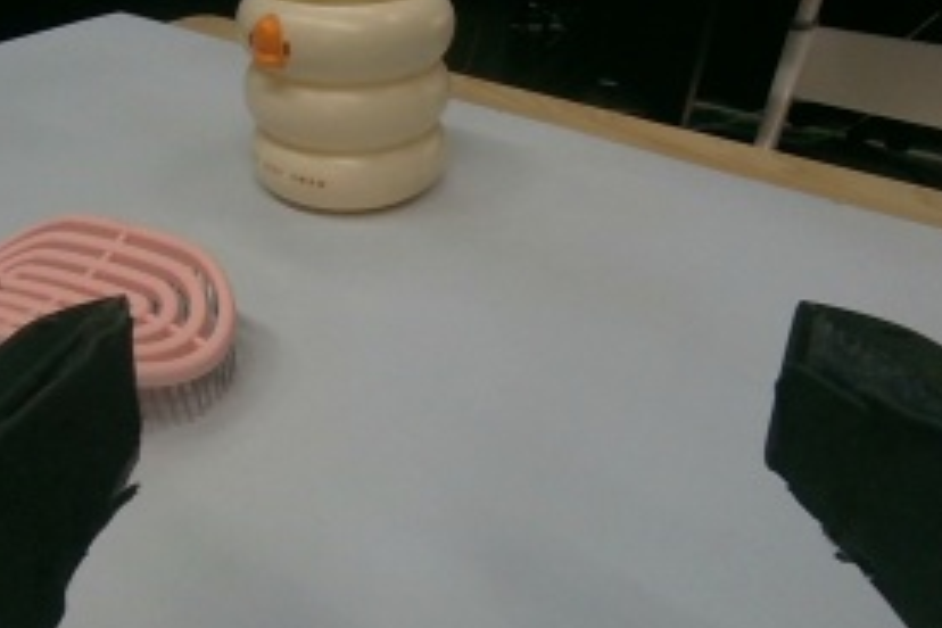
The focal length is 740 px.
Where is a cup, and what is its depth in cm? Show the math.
Position in the image: (346, 83)
Opposite edges: (247, 90), (445, 90)
Span in the image = 445 − 247 = 198 px
True span ≈ 9.3 cm
Depth = focal length × true span / span in the image = 740 × 9.3 / 198 = 34.8 cm
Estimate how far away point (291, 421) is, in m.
0.251
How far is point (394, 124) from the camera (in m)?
0.339
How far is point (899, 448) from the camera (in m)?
0.071
